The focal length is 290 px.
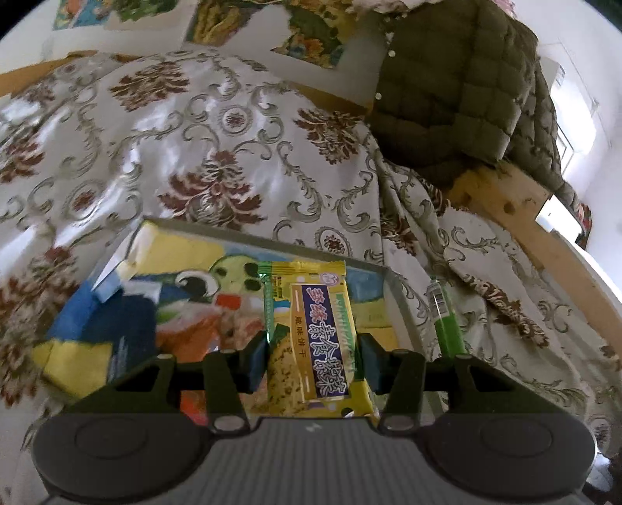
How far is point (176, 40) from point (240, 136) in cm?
59.8

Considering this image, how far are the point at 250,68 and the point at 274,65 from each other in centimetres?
33.8

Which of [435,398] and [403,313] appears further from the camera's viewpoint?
[403,313]

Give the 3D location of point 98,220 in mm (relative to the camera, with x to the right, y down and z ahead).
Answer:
(-277, -62, 289)

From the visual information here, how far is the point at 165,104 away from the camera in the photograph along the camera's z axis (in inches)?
15.43

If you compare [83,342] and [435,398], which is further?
[435,398]

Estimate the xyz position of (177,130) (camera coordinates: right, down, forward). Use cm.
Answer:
(-22.7, -22.9, 39.8)

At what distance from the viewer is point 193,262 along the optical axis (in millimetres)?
321

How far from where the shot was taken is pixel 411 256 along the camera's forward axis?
441mm

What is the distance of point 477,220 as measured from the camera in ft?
1.58

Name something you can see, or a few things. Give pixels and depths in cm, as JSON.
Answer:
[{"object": "cartoon-printed box", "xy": [187, 280], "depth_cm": 30.2}, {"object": "white floral cover", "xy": [202, 148], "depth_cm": 41.8}, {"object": "dark green quilted jacket", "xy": [459, 89], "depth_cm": 52.9}]

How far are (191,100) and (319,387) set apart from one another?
0.52 metres

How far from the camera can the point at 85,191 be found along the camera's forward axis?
28.9 centimetres

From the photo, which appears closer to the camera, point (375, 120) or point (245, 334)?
point (245, 334)

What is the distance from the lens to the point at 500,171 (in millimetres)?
528

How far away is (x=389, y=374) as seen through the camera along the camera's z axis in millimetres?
101

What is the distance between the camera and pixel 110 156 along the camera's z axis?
321mm

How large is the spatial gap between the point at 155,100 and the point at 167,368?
1.641ft
